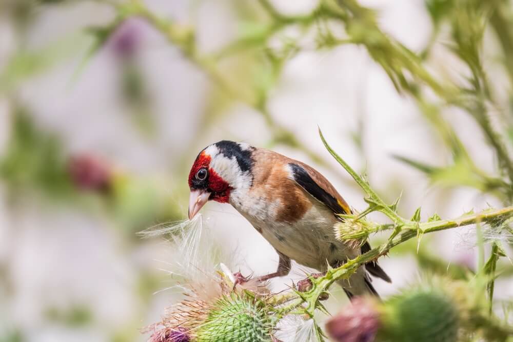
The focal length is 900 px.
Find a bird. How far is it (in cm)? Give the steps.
Pixel: (280, 207)
Opposite edges: (200, 151), (390, 281)
Apparent size = √((390 − 200)² + (281 − 151)²) = 230 px
Actual size ≈ 11.0 cm
Depth = focal length × actual size ÷ apparent size = 900 × 11.0 ÷ 230 = 43.0 cm
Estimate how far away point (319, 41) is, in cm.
46.7
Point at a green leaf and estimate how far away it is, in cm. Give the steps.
Pixel: (492, 269)
Opposite edges: (490, 313), (496, 241)
Apparent size = √((496 − 490)² + (313 − 241)²) = 72 px
Actual size ≈ 2.8 cm
Depth = focal length × actual size ÷ apparent size = 900 × 2.8 ÷ 72 = 35.0 cm
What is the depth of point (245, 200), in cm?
43.0
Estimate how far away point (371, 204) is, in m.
0.34
